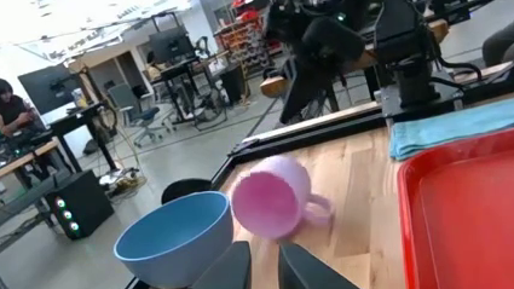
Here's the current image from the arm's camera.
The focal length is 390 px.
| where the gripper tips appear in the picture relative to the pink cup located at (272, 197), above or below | below |
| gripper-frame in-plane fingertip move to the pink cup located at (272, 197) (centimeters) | right: 3.5 / down: 10.7 |
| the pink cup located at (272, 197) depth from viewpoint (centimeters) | 46.4 |
